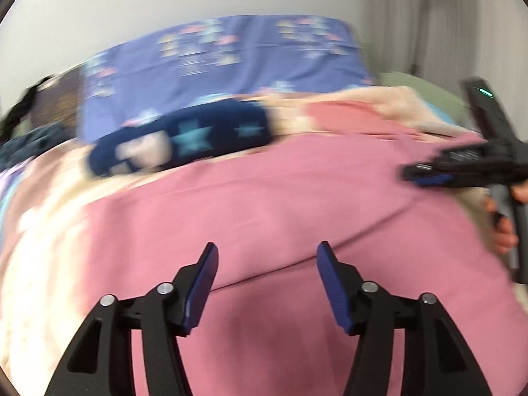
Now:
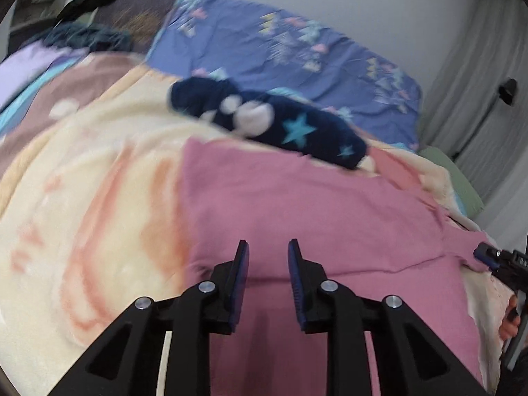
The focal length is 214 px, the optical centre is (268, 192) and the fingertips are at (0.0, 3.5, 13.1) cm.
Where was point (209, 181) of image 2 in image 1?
[108, 235]
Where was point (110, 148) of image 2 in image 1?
[50, 240]
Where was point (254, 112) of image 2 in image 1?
[141, 147]
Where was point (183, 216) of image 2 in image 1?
[91, 272]
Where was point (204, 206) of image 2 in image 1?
[110, 258]
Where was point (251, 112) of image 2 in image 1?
[139, 148]
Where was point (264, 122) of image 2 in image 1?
[159, 148]
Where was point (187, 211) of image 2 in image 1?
[93, 267]
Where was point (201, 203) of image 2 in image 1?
[106, 256]
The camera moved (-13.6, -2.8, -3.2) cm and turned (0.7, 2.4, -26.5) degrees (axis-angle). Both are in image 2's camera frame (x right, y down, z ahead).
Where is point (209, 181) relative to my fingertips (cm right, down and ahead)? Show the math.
Same point in image 1: (108, 235)
Lens distortion: too large to triangulate
Estimated depth ≈ 20.4 cm
Right of the camera ≈ -5.8 cm
Down from the camera ≈ -1.1 cm
Offset = (right, down, depth) − fingertips = (-5.8, -1.1, 20.4) − (0.0, 3.5, 13.1) = (-5.8, -4.6, 7.3) cm
Would closing now pinch that exact spot? no
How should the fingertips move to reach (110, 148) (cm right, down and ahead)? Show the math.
Same point in image 1: (50, 240)
Lens distortion: too large to triangulate
Estimated depth ≈ 19.6 cm
Right of the camera ≈ -18.5 cm
Down from the camera ≈ -5.2 cm
Offset = (right, down, depth) − fingertips = (-18.5, -5.2, 19.6) − (0.0, 3.5, 13.1) = (-18.5, -8.7, 6.5) cm
Would closing now pinch that exact spot? no
